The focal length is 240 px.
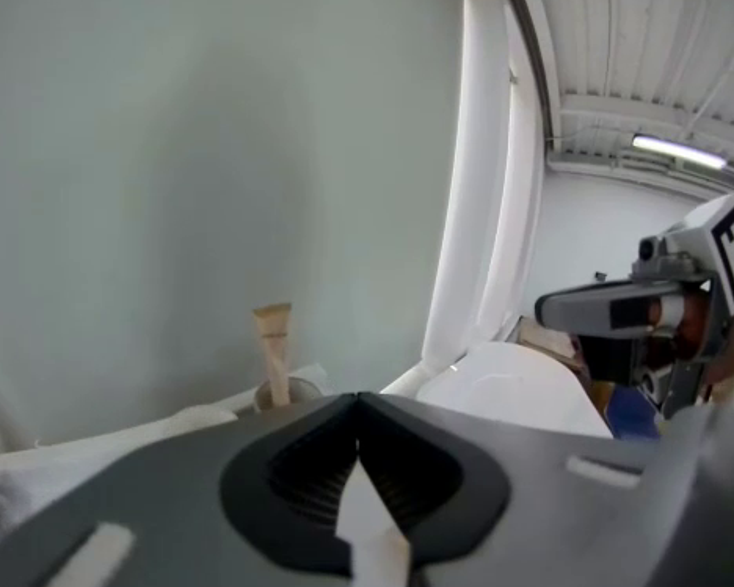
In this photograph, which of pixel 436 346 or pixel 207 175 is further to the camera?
pixel 436 346

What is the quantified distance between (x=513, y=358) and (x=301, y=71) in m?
1.609

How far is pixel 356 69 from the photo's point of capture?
40.8cm

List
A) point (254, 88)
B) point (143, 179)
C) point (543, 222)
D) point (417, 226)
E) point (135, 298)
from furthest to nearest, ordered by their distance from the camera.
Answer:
1. point (543, 222)
2. point (417, 226)
3. point (254, 88)
4. point (135, 298)
5. point (143, 179)

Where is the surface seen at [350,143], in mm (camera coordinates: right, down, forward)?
(-33, -331, 464)

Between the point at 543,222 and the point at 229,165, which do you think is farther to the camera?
the point at 543,222

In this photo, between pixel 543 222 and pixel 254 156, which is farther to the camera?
pixel 543 222

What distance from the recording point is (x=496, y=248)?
1673 millimetres

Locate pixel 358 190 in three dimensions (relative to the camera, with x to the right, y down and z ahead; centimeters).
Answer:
(-1.8, -24.1, 52.3)

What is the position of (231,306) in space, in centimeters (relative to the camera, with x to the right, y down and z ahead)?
(-22.8, 2.4, 36.2)

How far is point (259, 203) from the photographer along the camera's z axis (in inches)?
13.87

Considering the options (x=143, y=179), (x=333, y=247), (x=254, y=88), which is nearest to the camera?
(x=143, y=179)

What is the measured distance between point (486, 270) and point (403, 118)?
73.5 centimetres

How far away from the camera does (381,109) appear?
0.504m

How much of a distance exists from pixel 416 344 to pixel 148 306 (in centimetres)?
97.6

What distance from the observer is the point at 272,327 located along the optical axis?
0.853ft

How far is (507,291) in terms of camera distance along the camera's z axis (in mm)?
1655

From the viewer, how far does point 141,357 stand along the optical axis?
0.854 ft

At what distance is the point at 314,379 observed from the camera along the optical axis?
36.5 centimetres

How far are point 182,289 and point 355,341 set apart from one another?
471 mm

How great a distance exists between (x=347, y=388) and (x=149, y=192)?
683mm

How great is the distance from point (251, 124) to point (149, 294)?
0.303 m

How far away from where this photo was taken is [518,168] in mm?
1501
